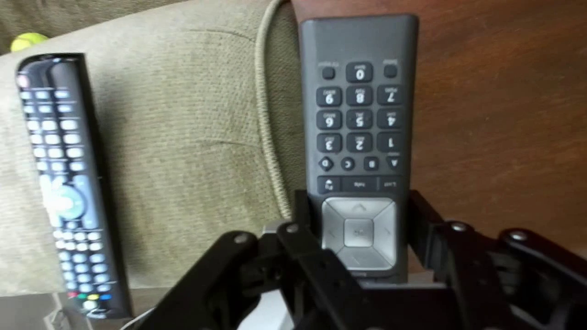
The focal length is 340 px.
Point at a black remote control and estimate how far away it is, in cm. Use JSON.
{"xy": [357, 48], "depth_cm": 14.2}
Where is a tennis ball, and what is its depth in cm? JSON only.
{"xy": [23, 39], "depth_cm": 53.4}
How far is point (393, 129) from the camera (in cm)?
14.4
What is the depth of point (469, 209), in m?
0.34
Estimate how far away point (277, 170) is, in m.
0.26
